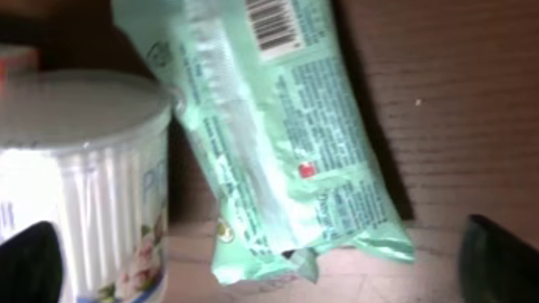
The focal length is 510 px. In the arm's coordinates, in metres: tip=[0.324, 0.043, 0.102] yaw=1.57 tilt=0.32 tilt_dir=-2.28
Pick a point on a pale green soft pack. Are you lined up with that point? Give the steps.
Pale green soft pack: at (227, 25)
Going straight down, the gripper lands at: (314, 120)
Offset right in the picture ≈ -0.032 m
Offset up in the picture ≈ 0.033 m
Picture right, in the arm's axes = (cos(yaw), sin(yaw)) = (cos(1.57), sin(1.57)) = (0.001, 1.000)
Picture up, in the arm's axes = (-sin(yaw), cos(yaw)) = (-1.000, 0.001)
Move = offset right · picture right + offset up · picture up = -0.032 · (0.001, 1.000) + 0.033 · (-1.000, 0.001) = (-0.033, -0.032) m
Target = tip + move = (0.324, 0.043) + (-0.033, -0.032) = (0.291, 0.011) m
Distance to move = √((-0.033)² + (-0.032)²) = 0.046 m
Lined up (within 0.02 m)? 0.046 ≥ 0.02, so no
